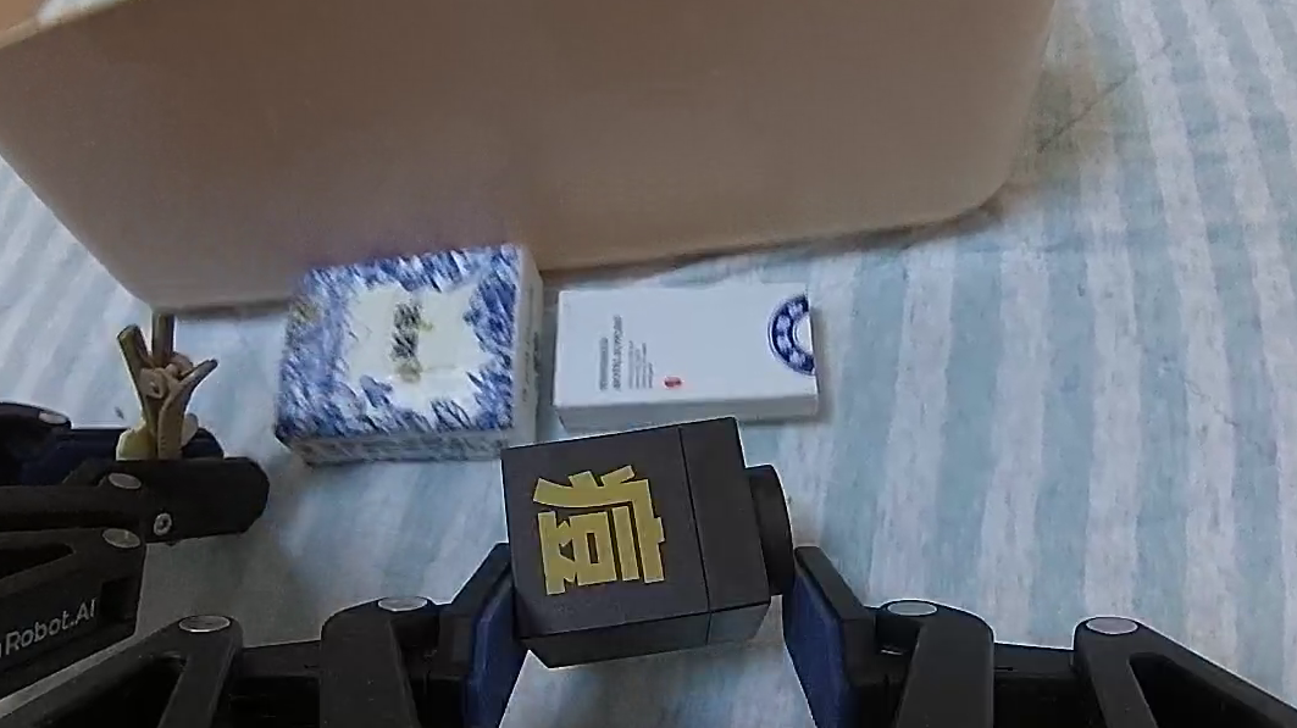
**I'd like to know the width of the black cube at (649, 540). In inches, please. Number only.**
1.6

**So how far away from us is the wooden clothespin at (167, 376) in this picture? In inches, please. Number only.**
6.9

